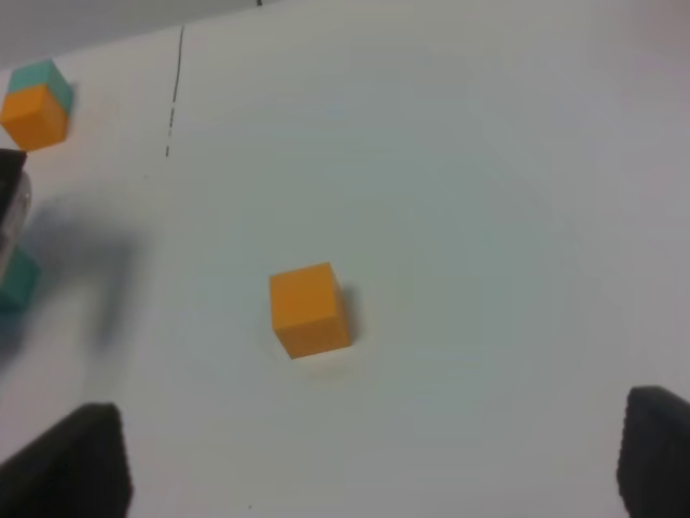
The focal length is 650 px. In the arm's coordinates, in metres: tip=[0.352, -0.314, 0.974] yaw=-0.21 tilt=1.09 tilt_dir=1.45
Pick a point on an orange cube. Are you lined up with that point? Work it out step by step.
Orange cube: at (308, 311)
Going straight down, the gripper lands: below the image
Gap right in the image ≈ -0.058 m
Gap up in the image ≈ 0.167 m
Image right, in the arm's axes = (cos(yaw), sin(yaw)) = (cos(-0.21), sin(-0.21)) = (0.978, -0.208)
Image up, in the arm's axes = (-sin(yaw), cos(yaw)) = (0.208, 0.978)
Move = gap right × image right + gap up × image up = -0.058 × (0.978, -0.208) + 0.167 × (0.208, 0.978) = (-0.022, 0.175) m
Goal = tip + move = (0.352, -0.314) + (-0.022, 0.175) = (0.330, -0.139) m
Length of the move = √((-0.022)² + 0.175²) = 0.176 m
Lined up (within 0.02 m)? 0.176 ≥ 0.02, so no
